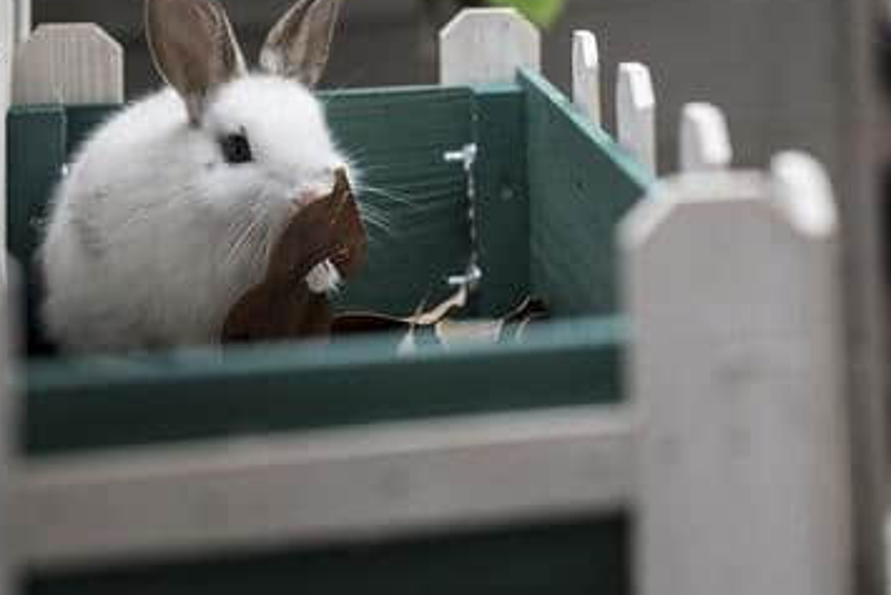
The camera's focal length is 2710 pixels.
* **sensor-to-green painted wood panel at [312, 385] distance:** 1.14 m
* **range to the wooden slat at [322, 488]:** 1.12 m
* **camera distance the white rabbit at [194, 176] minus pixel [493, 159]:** -0.27 m
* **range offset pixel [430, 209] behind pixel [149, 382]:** 0.62 m
